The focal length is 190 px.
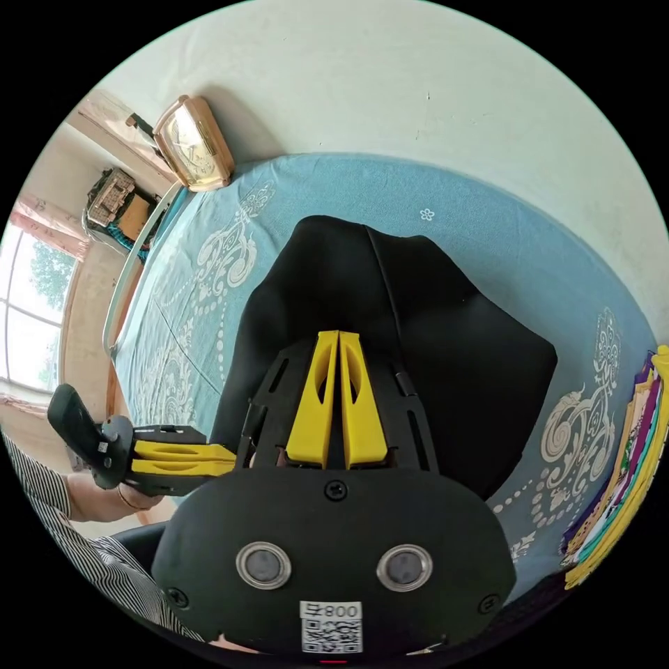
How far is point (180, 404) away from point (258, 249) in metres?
0.342

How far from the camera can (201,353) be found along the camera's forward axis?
0.308 metres

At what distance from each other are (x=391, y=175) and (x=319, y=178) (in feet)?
0.440

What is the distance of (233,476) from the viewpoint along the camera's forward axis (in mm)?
44

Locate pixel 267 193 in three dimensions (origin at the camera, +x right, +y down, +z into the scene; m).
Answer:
(-0.146, -0.307, 0.329)

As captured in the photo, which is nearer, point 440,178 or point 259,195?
point 440,178

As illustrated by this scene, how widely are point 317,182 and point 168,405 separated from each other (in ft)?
1.821

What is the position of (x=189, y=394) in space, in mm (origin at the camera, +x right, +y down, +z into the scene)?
(-285, 106, 305)

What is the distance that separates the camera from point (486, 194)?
0.612ft

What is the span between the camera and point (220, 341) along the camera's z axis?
29.5 centimetres

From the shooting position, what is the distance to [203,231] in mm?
392

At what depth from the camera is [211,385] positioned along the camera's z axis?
28.8 centimetres

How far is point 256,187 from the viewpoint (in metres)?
0.350

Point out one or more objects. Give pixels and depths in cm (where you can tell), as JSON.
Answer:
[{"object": "blue patterned bedspread", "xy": [488, 222], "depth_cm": 18.4}, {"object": "black jacket", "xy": [432, 334]}]

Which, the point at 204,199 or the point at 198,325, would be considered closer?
the point at 198,325

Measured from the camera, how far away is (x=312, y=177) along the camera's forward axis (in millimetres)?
295

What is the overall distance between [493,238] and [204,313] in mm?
482

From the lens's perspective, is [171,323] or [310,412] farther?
[171,323]
